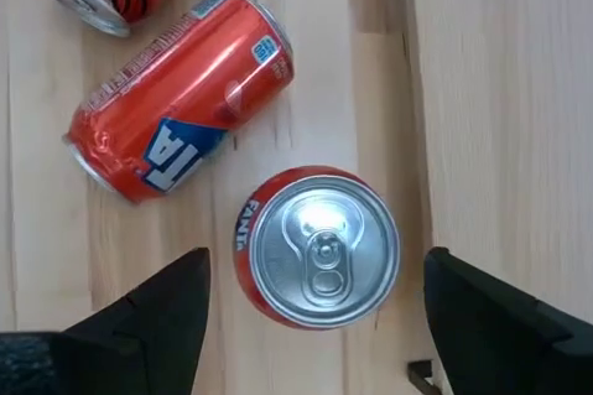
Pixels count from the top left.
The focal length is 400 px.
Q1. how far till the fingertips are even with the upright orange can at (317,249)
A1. 3 cm.

